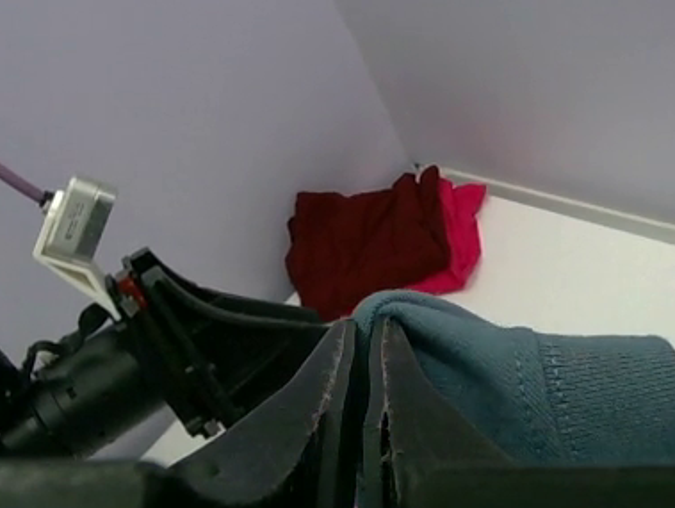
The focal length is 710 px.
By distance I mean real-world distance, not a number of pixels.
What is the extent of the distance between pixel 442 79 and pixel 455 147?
0.135m

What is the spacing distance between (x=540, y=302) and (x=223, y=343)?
56.4cm

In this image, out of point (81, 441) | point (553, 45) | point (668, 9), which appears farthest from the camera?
point (553, 45)

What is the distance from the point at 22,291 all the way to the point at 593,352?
81.2 cm

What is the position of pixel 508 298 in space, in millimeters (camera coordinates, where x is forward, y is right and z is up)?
(887, 219, -57)

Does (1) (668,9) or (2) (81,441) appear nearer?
(2) (81,441)

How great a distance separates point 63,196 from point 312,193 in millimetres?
694

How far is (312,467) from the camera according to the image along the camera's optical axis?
0.250 ft

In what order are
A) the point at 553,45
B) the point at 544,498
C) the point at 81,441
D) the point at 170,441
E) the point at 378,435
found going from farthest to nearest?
the point at 170,441, the point at 553,45, the point at 81,441, the point at 378,435, the point at 544,498

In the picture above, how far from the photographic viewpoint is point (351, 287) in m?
0.967

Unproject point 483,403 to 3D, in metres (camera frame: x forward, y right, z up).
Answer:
(0.152, 0.032, -0.033)

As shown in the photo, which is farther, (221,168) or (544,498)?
(221,168)

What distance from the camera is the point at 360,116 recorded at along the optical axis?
110.5 centimetres

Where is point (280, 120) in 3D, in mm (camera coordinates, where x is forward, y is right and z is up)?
(1014, -80, 191)

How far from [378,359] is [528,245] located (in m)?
0.854

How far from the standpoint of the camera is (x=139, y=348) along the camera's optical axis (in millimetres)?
373

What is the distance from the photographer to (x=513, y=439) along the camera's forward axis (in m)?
0.152

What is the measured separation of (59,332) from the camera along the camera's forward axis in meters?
0.894

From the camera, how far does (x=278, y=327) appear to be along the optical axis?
0.406 m

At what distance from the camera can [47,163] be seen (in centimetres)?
83.0

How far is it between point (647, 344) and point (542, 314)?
697 millimetres

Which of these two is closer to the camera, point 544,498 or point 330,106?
point 544,498

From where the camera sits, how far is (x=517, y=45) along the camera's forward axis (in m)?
0.822
